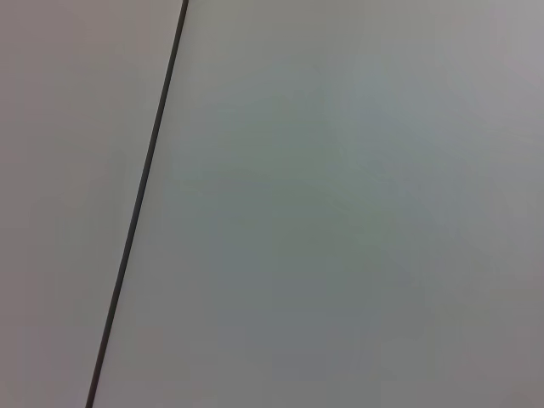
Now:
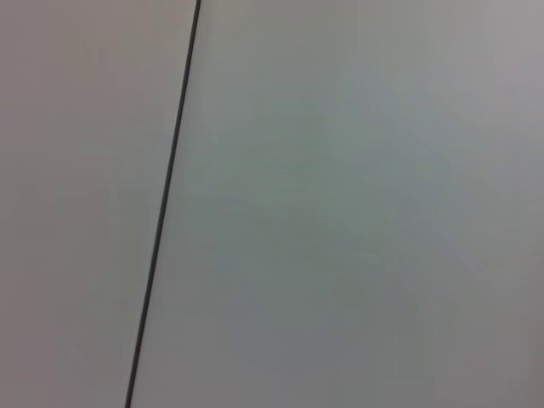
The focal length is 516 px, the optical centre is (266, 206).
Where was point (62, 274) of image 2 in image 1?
[30, 236]
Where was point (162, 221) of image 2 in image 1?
[148, 183]
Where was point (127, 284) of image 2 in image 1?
[105, 251]
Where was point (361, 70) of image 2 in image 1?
[380, 26]
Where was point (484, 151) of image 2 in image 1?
[510, 124]
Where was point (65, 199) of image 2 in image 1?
[38, 150]
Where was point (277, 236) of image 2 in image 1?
[277, 207]
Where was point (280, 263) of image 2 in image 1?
[278, 236]
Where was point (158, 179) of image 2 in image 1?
[145, 135]
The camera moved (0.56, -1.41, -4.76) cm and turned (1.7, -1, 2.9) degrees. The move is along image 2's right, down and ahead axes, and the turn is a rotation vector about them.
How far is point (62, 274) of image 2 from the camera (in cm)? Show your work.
In image 1: (30, 236)
Lens distortion: small
Without the rotation = (30, 236) rotated by (-1.7, 1, -2.9) degrees = (42, 263)
Shift in x = 42 - 62 = -20 px
Pixels from centre = 42 - 266 = -224 px
Depth = (focal length · move right - pixels from centre · move ahead) / shift = (516 · 0.56 - (-224) · (-4.76)) / (-20) = (288.96 - 1066.24) / (-20) = -777.28 / (-20) = 38.9 cm
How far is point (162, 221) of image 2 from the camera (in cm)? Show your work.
In image 1: (148, 183)
Lens distortion: small
Without the rotation = (148, 183) rotated by (-1.7, 1, -2.9) degrees = (157, 204)
Shift in y = 204 - 221 = -17 px
Pixels from centre = 204 - 206 = -2 px
Depth = (focal length · move down - pixels from centre · move ahead) / shift = (516 · (-1.41) - (-2) · (-4.76)) / (-17) = (-727.56 - 9.52) / (-17) = -737.08 / (-17) = 43.4 cm
